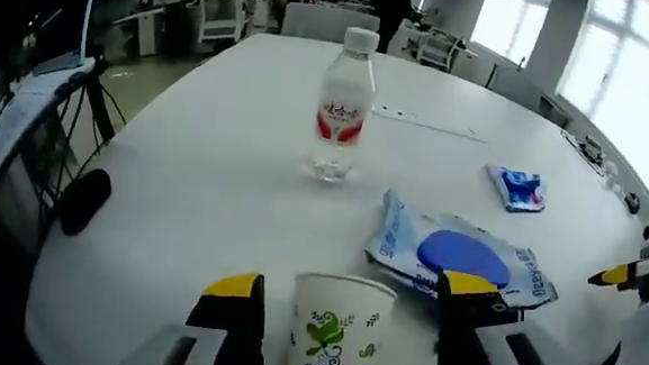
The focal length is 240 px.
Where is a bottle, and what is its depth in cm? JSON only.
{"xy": [348, 84], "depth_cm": 20.6}
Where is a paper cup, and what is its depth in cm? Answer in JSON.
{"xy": [342, 311], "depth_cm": 12.3}
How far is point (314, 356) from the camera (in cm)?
10.3
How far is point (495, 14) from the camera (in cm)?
286.8
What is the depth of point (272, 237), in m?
0.213
